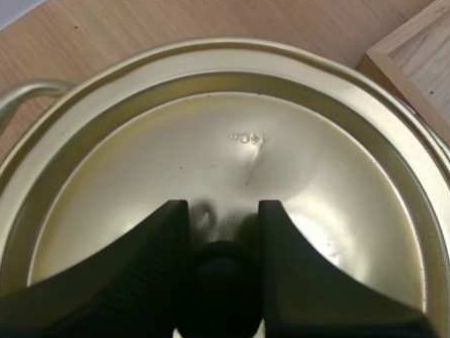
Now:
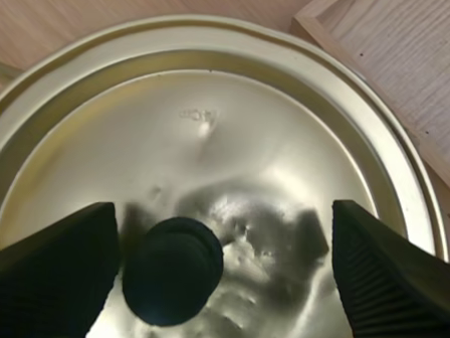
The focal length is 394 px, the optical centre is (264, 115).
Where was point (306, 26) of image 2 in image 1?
[378, 62]
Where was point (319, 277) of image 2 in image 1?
hidden
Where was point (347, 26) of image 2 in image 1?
[417, 63]
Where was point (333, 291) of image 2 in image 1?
out of view
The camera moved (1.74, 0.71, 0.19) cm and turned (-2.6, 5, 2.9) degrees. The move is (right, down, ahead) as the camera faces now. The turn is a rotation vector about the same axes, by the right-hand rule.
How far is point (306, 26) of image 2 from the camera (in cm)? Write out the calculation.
Same point in image 1: (378, 62)
Lens distortion: small
With the camera's turn undone = (378, 62) rotated by (2.6, -5, -2.9) degrees = (339, 40)
Shift in x = 339 - 306 = 33 px
Pixels from centre = 339 - 264 = 75 px
Depth = (focal length * move right - pixels from centre * move ahead) / shift = (394 * 1.74 - 75 * 0.19) / 33 = (685.56 - 14.25) / 33 = 671.31 / 33 = 20.3 cm
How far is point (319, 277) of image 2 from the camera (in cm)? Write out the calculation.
Same point in image 1: hidden, so can't triangulate
Depth by eye: about 12.9 cm
